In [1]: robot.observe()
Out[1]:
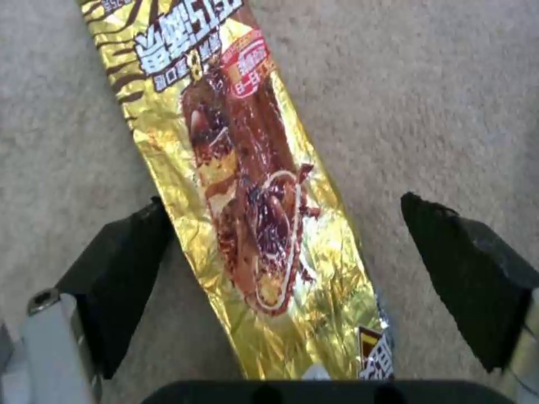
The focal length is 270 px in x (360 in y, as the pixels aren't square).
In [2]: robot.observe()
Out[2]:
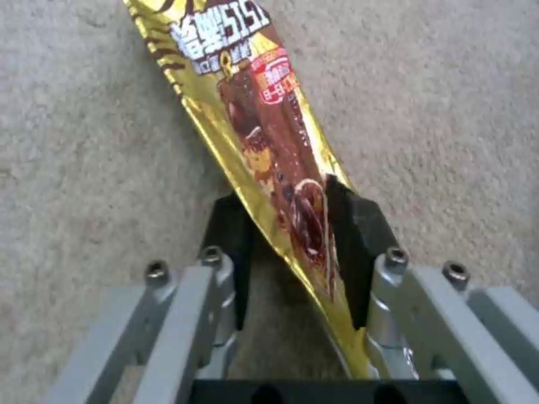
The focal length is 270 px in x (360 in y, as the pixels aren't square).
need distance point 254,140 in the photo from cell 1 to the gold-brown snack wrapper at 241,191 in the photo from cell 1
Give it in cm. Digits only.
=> 1.7
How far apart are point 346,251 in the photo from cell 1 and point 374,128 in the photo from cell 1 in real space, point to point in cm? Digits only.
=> 6.3
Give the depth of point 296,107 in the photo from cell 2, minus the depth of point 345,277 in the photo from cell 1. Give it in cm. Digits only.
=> 2.0
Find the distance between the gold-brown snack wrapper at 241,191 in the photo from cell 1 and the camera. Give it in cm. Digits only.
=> 11.1
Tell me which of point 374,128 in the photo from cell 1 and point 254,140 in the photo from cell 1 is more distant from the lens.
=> point 374,128 in the photo from cell 1
